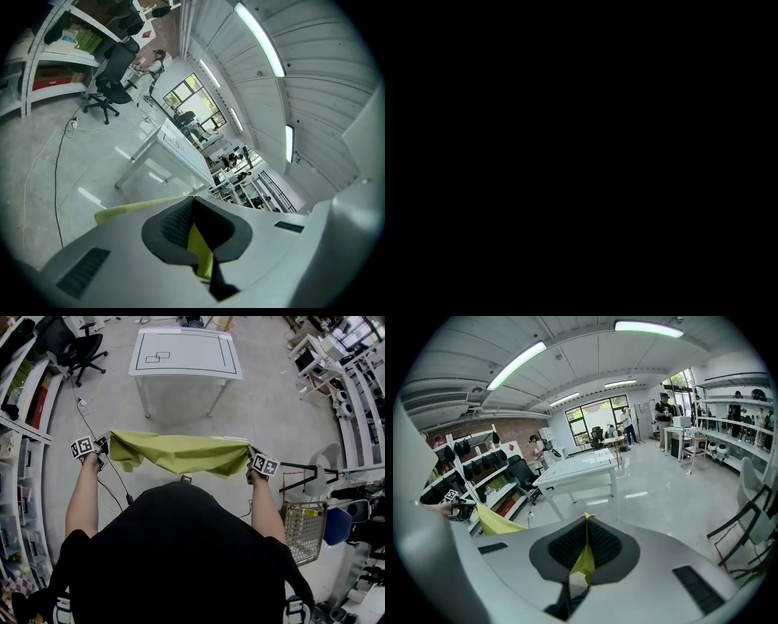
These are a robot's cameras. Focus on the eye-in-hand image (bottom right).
camera-to-point at [662, 502] distance: 1.17 metres
distance camera to the point at [549, 417]: 5.12 metres
the point at [621, 516] distance to camera: 1.23 metres
closer to viewer the point at [550, 520] vs the point at [518, 473]: The point at [550, 520]
nearer the camera, the point at [598, 492] or the point at [557, 391]: The point at [598, 492]
estimated 3D distance, the point at [662, 502] to the point at [549, 417]: 6.63 metres
